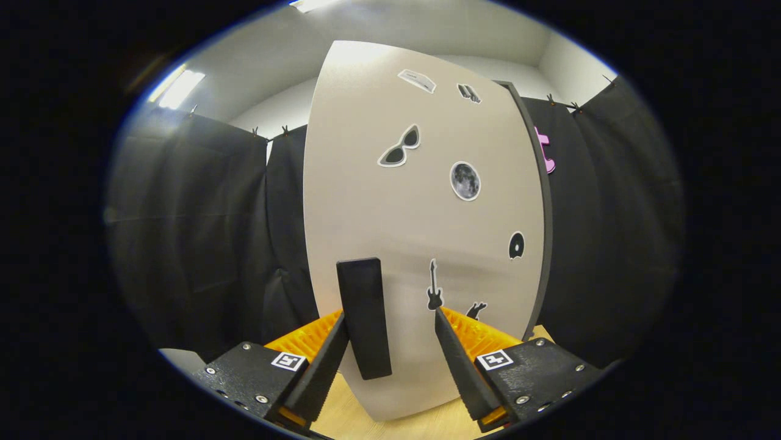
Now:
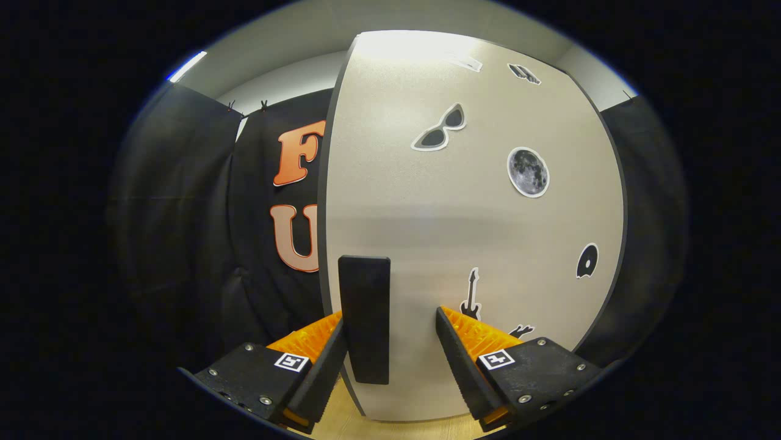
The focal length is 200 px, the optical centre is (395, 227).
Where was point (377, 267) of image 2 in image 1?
moved
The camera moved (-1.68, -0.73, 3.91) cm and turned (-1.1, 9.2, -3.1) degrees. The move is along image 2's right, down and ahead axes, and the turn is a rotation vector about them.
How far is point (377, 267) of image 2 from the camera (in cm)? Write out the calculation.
In image 1: it moved, so can't triangulate
Depth ≈ 12.4 cm
